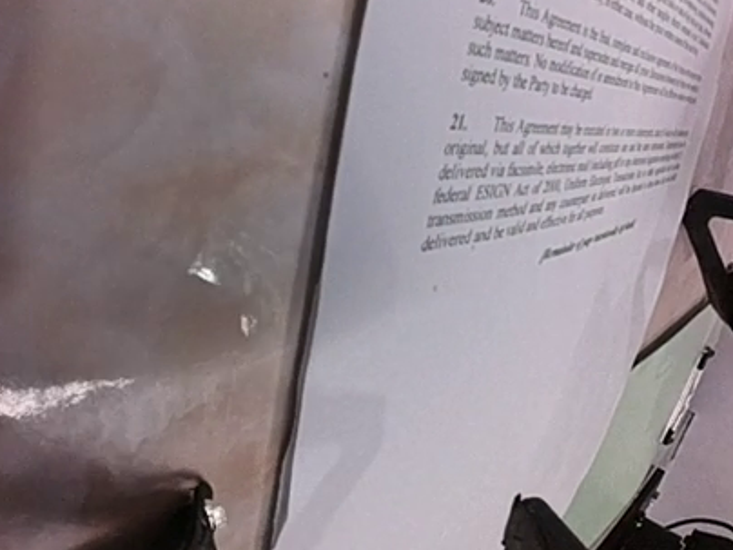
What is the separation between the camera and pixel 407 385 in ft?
0.427

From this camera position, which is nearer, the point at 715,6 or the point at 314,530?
the point at 314,530

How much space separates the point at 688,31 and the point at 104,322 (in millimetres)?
198

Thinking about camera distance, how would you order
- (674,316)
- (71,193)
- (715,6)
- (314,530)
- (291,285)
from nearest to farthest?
(71,193), (291,285), (314,530), (715,6), (674,316)

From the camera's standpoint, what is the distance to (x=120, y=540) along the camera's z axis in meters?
0.087

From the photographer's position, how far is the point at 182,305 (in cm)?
8.0

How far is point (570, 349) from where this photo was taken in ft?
0.663

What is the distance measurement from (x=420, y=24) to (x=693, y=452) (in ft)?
2.723

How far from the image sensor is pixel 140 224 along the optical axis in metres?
0.070

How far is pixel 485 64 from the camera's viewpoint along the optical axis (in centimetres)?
10.6

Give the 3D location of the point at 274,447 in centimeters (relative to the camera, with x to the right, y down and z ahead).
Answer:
(-1.5, 2.9, 10.5)

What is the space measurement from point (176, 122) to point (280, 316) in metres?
0.035

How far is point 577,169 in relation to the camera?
0.498ft

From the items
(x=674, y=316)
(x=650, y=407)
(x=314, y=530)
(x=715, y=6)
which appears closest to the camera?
(x=314, y=530)

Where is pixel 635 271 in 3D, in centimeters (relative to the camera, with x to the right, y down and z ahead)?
(10.2, 0.0, 22.9)

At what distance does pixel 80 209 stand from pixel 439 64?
0.198 ft

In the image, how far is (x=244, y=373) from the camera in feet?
0.305

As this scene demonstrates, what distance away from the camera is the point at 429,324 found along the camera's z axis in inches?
4.98

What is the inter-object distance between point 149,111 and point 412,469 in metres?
0.111

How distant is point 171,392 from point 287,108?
0.135 ft

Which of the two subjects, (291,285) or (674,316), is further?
(674,316)

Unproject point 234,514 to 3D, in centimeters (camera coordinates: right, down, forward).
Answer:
(-2.3, 4.2, 10.5)

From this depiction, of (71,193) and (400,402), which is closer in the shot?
(71,193)
